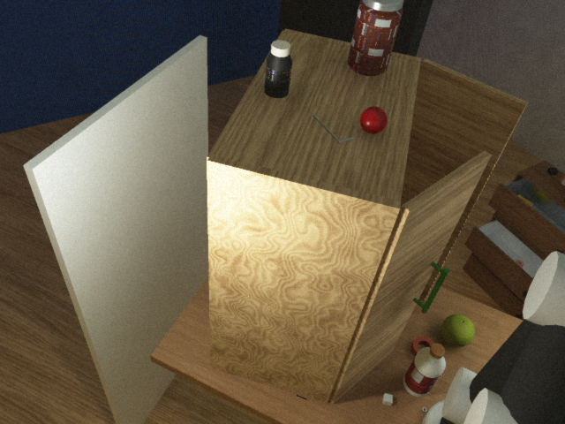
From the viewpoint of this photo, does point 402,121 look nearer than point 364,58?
Yes

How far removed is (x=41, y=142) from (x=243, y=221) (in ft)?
8.086

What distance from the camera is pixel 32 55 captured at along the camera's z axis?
105.10 inches

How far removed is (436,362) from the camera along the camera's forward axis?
108.1cm

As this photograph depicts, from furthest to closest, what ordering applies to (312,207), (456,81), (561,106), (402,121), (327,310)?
(561,106), (456,81), (327,310), (402,121), (312,207)

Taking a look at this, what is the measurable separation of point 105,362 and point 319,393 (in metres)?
0.617

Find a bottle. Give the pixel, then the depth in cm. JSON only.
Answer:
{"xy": [425, 370], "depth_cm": 109.1}

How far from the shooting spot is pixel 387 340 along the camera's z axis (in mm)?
1117

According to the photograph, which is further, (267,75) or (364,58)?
(364,58)

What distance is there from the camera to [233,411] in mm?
1896

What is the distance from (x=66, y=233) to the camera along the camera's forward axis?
1.001 m

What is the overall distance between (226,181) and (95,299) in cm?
63.9

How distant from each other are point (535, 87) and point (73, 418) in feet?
9.828

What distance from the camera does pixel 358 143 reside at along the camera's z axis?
782 mm

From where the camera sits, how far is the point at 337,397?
1.129m

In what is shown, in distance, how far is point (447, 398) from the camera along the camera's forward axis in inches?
40.53

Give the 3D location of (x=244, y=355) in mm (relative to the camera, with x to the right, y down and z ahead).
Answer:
(-83, 309, 1086)

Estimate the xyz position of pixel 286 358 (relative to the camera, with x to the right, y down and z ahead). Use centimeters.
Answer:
(0.8, 30.3, 104.6)
